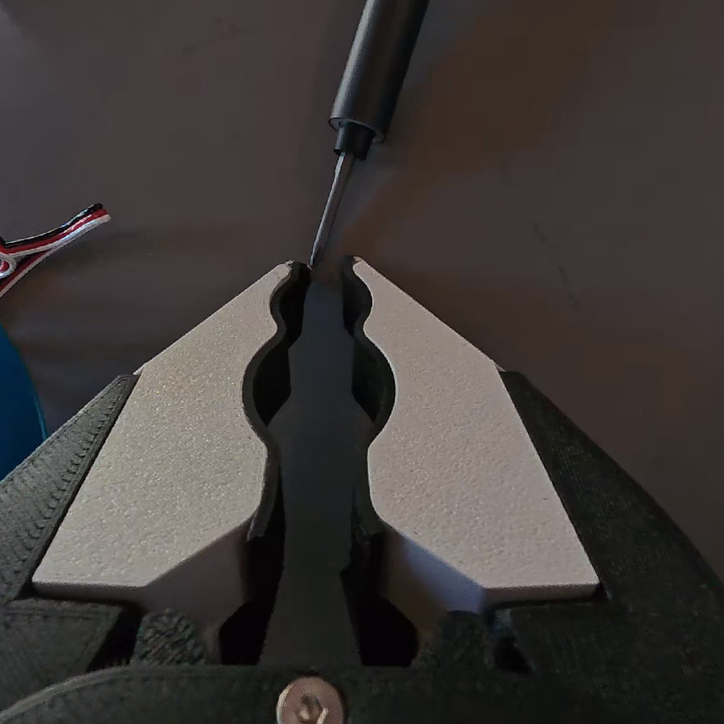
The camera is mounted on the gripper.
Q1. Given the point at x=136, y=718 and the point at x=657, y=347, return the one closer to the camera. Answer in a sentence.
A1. Of the point at x=657, y=347 and the point at x=136, y=718, the one nearer the lens is the point at x=136, y=718.

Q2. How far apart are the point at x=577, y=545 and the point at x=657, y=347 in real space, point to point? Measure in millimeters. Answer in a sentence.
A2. The straight-line distance between the point at x=577, y=545 and the point at x=657, y=347 is 86 millimeters.

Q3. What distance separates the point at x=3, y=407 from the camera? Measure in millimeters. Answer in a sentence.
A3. The depth of the point at x=3, y=407 is 100 millimeters.

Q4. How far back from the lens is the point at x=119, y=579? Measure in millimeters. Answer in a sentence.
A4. The scene depth at the point at x=119, y=579 is 66 millimeters.

